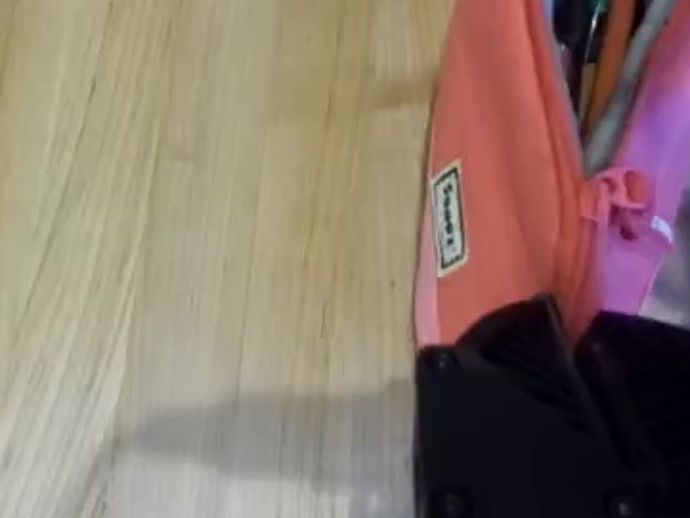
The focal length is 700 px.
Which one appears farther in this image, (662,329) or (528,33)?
(528,33)

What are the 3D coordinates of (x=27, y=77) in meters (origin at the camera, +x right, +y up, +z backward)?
(-0.141, 0.081, -0.326)

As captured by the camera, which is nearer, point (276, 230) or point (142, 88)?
point (276, 230)

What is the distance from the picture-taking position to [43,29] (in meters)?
0.334

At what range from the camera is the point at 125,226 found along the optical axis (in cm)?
29.9

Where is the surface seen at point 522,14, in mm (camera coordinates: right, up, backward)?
(50, 69, -193)

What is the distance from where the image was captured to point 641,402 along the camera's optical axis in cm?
15.1

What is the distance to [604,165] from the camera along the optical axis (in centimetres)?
18.8

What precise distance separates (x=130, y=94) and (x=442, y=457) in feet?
0.796

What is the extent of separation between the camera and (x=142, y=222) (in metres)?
0.299

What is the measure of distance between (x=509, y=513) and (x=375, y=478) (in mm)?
141

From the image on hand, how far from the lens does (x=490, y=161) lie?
0.660 feet

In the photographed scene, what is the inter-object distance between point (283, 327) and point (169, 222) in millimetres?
67

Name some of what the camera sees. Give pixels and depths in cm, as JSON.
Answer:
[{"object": "small white label", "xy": [448, 218], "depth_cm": 21.5}]

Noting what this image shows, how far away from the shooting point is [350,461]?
260mm

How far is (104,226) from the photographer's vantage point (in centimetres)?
30.0

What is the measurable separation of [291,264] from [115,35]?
139 millimetres

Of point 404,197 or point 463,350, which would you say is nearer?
point 463,350
